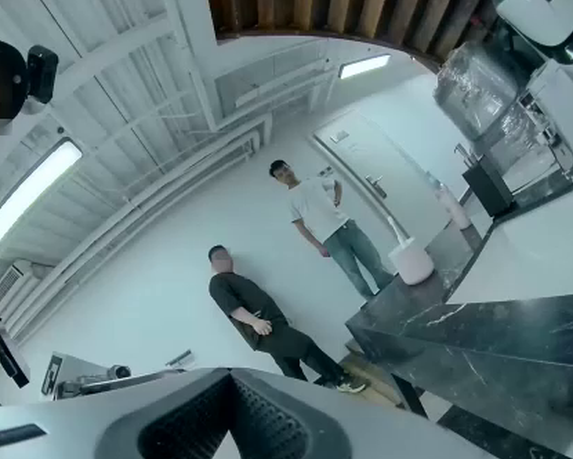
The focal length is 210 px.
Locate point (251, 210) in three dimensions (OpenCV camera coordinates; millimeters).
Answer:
(-375, -212, 2293)

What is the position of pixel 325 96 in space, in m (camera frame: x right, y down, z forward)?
(0.630, -1.914, 2.888)

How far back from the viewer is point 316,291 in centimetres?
206.8

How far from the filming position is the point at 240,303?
1591mm

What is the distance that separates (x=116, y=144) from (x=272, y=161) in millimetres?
1736

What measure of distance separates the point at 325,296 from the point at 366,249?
2.002 ft

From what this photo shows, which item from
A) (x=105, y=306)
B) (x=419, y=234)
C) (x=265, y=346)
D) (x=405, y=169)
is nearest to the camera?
(x=265, y=346)

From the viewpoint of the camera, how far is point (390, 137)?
295.5 centimetres

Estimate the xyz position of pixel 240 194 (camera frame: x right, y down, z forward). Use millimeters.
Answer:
(-509, -414, 2351)

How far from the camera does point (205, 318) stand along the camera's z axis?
5.998 feet

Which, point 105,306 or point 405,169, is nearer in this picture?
point 105,306

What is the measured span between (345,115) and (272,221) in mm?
2046

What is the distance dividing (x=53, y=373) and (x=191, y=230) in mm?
2212

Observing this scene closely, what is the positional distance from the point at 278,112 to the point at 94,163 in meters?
2.250

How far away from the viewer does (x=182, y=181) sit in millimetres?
2018

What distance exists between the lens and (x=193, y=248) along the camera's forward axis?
2.068 meters

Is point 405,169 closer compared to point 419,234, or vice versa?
point 419,234

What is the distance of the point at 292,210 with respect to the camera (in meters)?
2.033

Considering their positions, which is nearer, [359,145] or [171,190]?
[171,190]

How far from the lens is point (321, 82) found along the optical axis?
2496 mm

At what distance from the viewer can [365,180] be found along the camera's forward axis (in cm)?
260.9

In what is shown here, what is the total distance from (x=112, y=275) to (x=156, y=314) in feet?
2.546

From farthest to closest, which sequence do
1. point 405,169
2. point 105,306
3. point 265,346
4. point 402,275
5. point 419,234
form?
point 405,169 → point 419,234 → point 105,306 → point 265,346 → point 402,275
